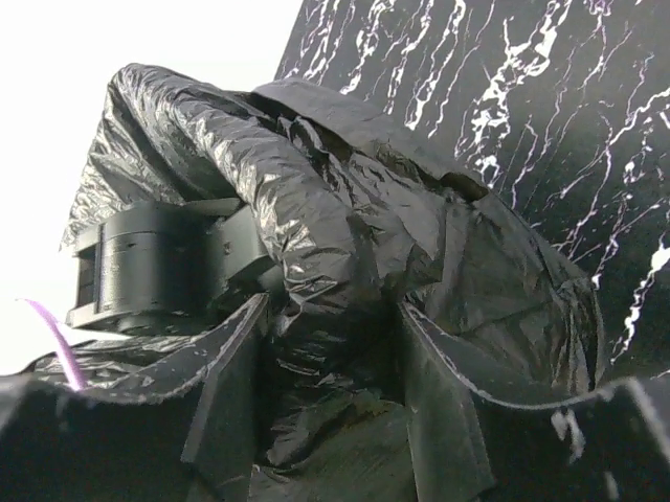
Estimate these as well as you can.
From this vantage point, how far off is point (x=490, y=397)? Its depth is about 6.9 centimeters.
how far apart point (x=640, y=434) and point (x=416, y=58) Straight line: 59.8 centimeters.
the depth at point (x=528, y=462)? Close to 5.8 centimeters.
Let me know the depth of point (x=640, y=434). 4.0 centimeters or so.
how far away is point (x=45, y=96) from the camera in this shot Close to 66.2 centimeters.
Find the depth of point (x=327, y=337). Roughly 12.8 centimeters from the viewpoint.
